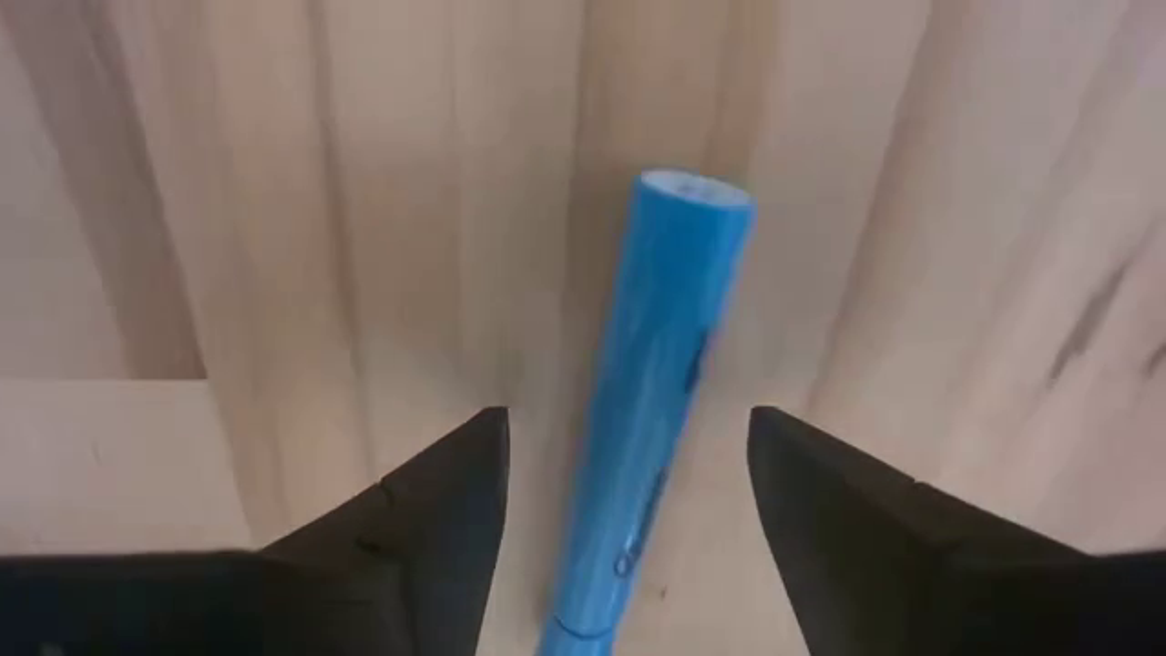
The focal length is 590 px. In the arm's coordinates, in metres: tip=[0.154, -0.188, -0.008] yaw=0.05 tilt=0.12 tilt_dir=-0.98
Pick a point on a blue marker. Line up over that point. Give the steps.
Blue marker: pixel (651, 394)
Going straight down, the gripper lands at: (634, 431)
Error right in the image ≈ 0.001 m
Error up in the image ≈ 0.013 m
Image right, in the arm's axes = (cos(yaw), sin(yaw)) = (cos(0.05), sin(0.05)) = (0.999, 0.050)
Image up, in the arm's axes = (-sin(yaw), cos(yaw)) = (-0.050, 0.999)
Move = error right × image right + error up × image up = 0.001 × (0.999, 0.050) + 0.013 × (-0.050, 0.999) = (0.000, 0.013) m
Target = tip + move = (0.154, -0.188) + (0.000, 0.013) = (0.154, -0.175) m
Length of the move = √(0.000² + 0.013²) = 0.013 m
Already lined up (within 0.02 m)? 0.013 < 0.02, so yes
